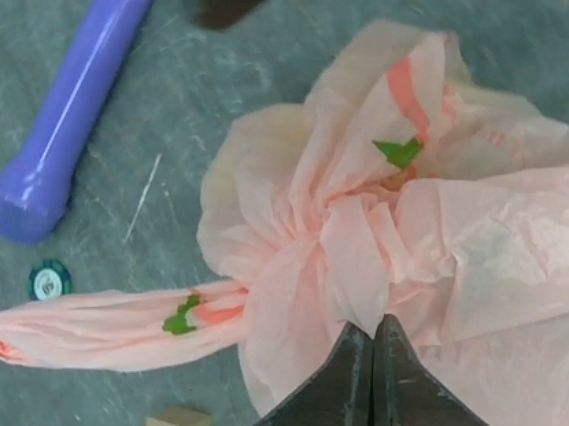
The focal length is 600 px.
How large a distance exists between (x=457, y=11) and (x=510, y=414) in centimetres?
26.2

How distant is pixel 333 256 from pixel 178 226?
287mm

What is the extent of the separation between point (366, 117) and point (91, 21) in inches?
11.78

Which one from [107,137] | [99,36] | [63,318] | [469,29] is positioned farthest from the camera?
[107,137]

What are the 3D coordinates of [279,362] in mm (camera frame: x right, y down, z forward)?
(-1, 43, 173)

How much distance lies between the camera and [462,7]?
344 mm

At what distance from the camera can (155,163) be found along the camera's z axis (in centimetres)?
43.8

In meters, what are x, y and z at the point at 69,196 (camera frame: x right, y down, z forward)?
(-0.152, -0.011, 0.458)

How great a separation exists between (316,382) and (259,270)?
0.095 meters

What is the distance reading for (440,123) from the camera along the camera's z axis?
188mm

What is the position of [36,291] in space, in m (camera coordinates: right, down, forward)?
(-0.184, 0.060, 0.480)

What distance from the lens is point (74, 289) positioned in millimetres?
466

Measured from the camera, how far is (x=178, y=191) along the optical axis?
0.428 meters

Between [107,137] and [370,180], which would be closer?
[370,180]

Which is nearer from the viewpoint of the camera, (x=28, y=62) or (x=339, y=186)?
(x=339, y=186)

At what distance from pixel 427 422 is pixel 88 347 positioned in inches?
6.98

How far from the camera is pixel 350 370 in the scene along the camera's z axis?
101 millimetres

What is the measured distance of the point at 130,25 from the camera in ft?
1.411

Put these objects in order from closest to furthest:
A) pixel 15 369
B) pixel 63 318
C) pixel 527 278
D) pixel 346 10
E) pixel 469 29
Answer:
pixel 527 278 < pixel 63 318 < pixel 469 29 < pixel 346 10 < pixel 15 369

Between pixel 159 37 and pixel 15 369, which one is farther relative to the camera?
pixel 15 369

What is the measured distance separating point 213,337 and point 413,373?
12.8cm

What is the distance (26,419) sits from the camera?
48.4 centimetres

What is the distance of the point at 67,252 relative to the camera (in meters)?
0.470
